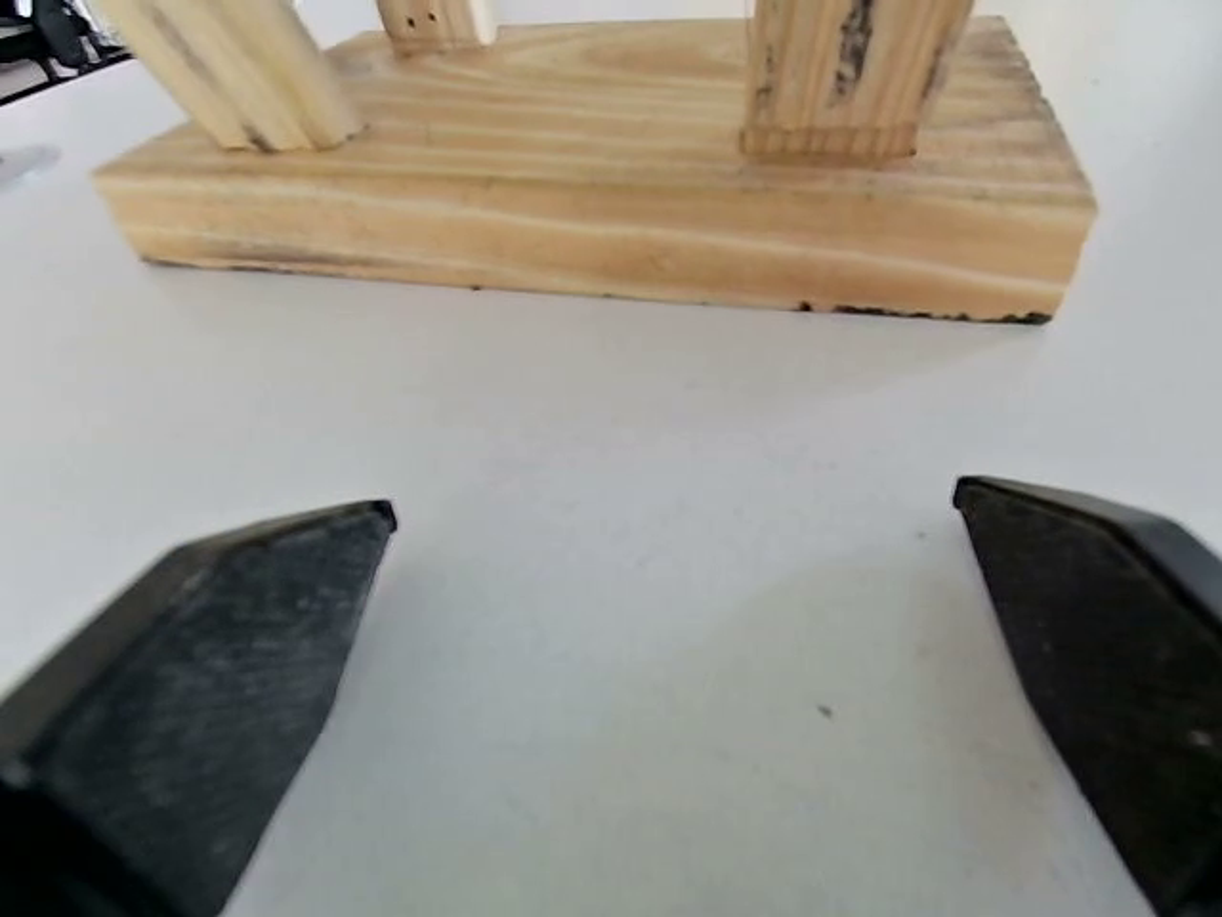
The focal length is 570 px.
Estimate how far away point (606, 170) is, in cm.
14.5
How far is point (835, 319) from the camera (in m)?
0.146
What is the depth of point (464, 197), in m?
0.151
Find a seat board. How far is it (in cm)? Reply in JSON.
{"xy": [592, 182], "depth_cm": 14.1}
